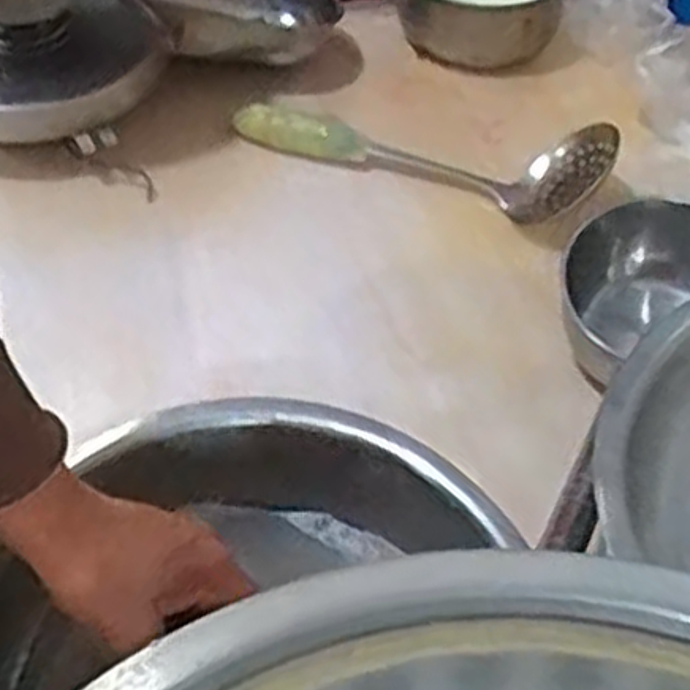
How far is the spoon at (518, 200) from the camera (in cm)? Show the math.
Edge pixels: (233, 129), (618, 151)
True size across the line of sight ≈ 33.3 cm
Size in the image = √((618 - 233)² + (151 - 129)²) = 386 px
Focal length ≈ 1090 px
Depth = focal length × true size / size in the image = 1090 × 33.3 / 386 = 94.0 cm
